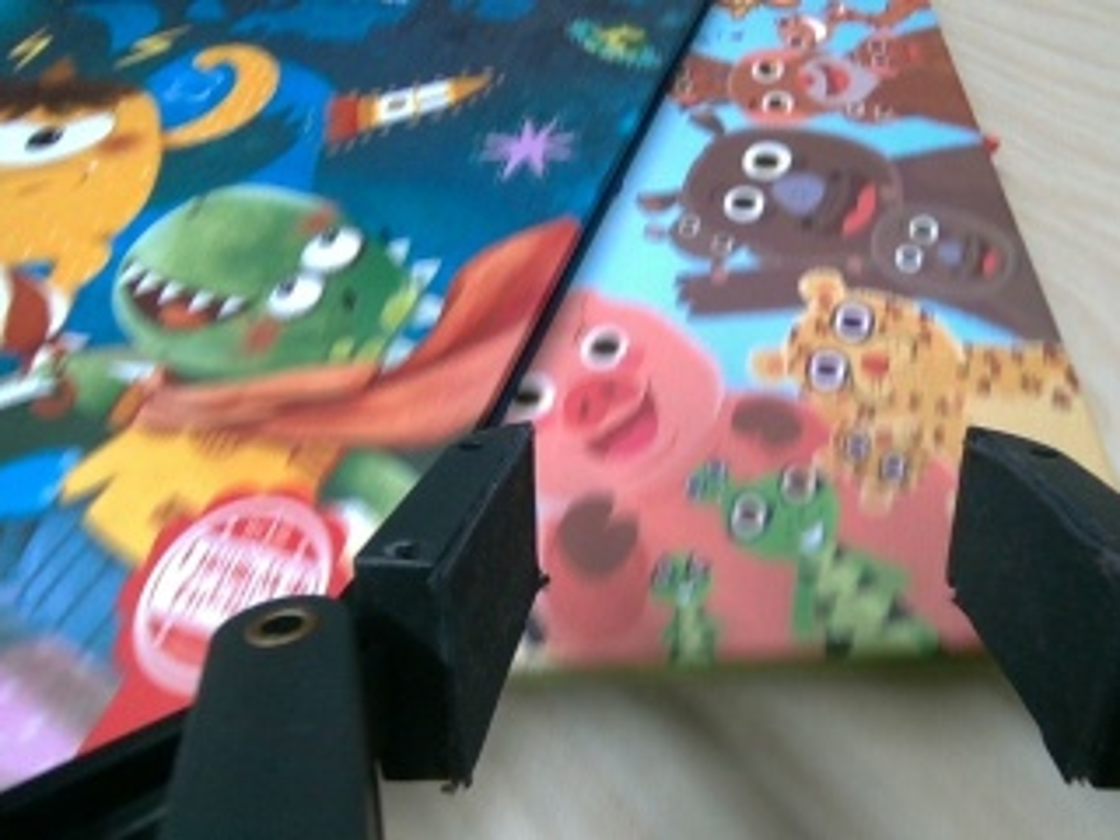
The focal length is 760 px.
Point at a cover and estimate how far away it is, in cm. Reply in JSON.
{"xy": [803, 323], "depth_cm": 15.4}
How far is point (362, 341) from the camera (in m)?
0.15
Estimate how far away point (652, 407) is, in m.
0.14
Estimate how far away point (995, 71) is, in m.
0.24
